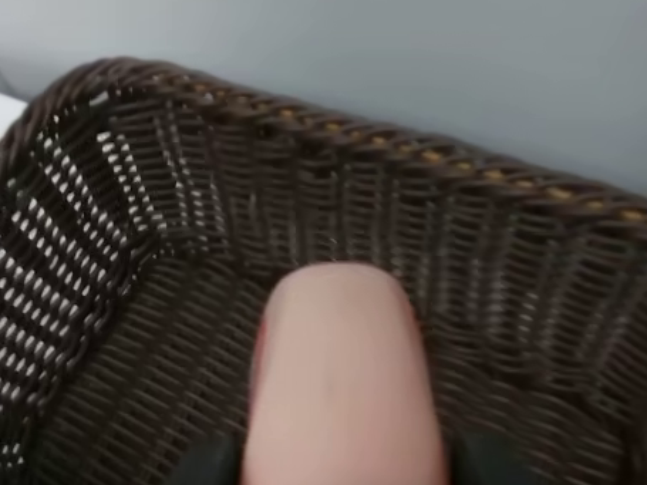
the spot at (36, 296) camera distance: 35.2 centimetres
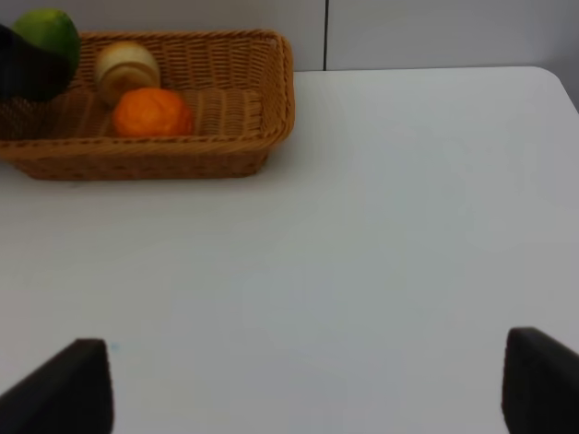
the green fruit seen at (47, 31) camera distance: 49.7 centimetres
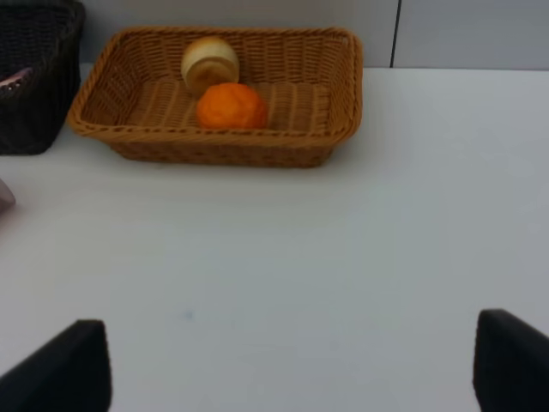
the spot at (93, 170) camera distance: 56.8 centimetres
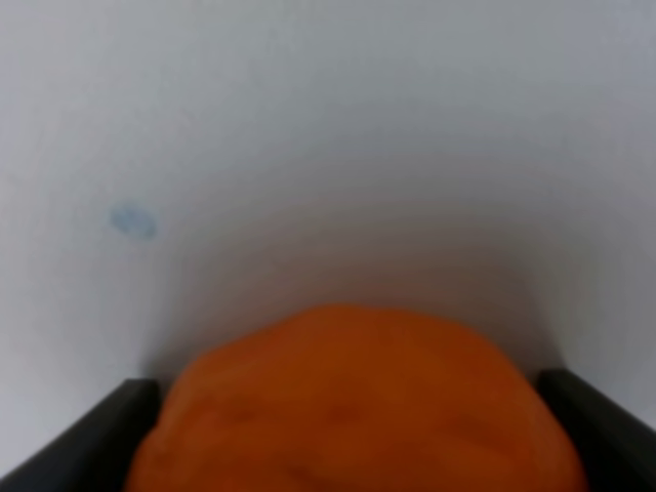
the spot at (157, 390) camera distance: 12.6 centimetres
